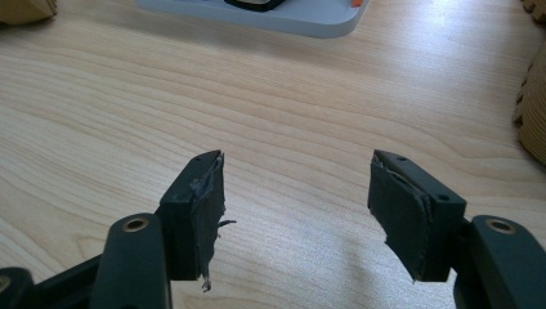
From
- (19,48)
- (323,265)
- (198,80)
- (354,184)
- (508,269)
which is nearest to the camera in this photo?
(508,269)

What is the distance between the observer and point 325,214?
0.464 ft

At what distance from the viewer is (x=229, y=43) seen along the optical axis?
23.6 cm

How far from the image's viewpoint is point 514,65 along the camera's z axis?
18.7cm

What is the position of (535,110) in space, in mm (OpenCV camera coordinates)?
(134, -22, 142)

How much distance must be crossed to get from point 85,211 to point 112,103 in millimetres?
88

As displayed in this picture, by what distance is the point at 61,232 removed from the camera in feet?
0.494

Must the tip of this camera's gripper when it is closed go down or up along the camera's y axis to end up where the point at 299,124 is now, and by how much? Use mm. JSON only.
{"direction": "up", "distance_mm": 25}

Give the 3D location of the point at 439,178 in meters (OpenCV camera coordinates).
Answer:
(0.088, 0.013, 0.146)

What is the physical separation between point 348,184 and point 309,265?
4.7 centimetres

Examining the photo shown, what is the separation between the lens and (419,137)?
0.532 ft

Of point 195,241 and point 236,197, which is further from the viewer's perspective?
point 236,197

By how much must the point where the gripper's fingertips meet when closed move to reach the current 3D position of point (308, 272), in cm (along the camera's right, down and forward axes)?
(0.8, 4.7, 1.4)

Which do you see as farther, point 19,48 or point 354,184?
point 19,48

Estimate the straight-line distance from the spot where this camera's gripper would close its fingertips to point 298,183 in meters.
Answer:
0.042

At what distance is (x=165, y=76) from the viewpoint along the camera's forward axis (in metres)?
0.219

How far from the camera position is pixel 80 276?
0.203 ft

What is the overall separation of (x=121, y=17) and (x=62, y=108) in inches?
5.05

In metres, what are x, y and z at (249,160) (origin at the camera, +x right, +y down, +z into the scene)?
(-0.014, 0.004, 0.165)

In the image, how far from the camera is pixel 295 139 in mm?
170

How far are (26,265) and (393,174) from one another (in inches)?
7.04

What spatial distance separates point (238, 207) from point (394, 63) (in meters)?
0.150

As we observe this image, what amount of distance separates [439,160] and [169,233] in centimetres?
14.5

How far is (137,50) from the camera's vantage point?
24.4 cm

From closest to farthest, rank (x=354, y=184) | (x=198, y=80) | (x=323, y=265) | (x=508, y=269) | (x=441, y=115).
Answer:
(x=508, y=269) < (x=323, y=265) < (x=354, y=184) < (x=441, y=115) < (x=198, y=80)

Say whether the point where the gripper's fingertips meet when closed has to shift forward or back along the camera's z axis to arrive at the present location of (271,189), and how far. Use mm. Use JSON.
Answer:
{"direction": "forward", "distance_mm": 40}
